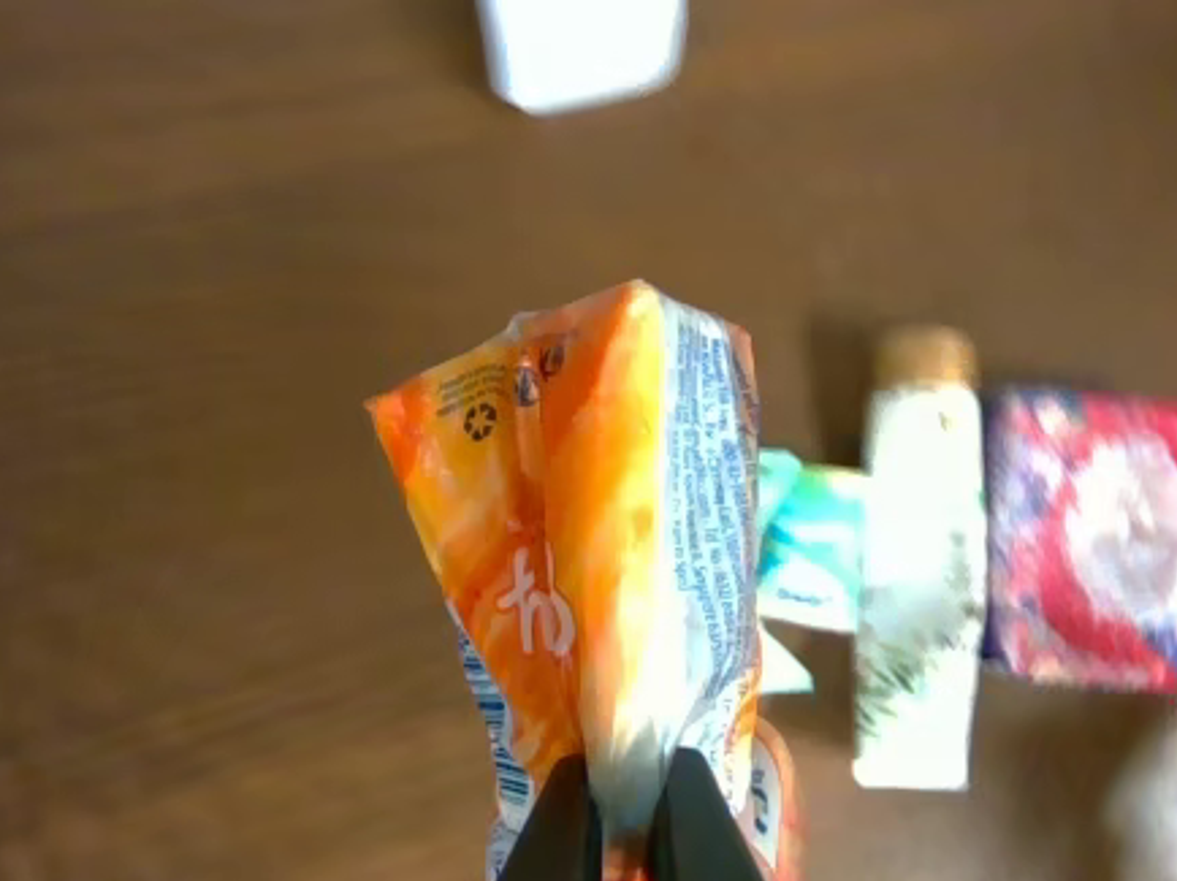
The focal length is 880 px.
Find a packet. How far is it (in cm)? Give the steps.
Position in the image: (1115, 505)
Edge pixels: (1115, 397), (1115, 687)
Size in pixels = 687 - 397 = 290 px
Physical size: about 13.3 cm
Distance from the camera = focal length * physical size / size in pixels = 880 * 13.3 / 290 = 40.4 cm
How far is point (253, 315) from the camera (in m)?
0.421
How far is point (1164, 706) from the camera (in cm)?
44.8
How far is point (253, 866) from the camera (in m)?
0.380
